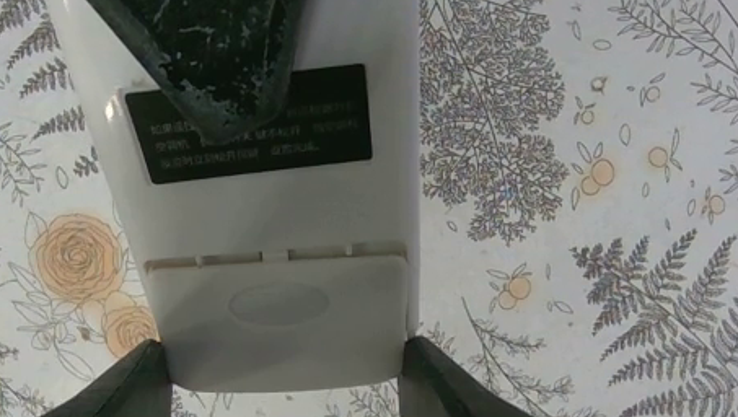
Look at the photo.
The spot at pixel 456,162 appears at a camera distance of 30.8 centimetres.
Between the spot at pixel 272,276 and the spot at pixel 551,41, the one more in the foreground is the spot at pixel 272,276.
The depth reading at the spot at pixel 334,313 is 13.2 centimetres.
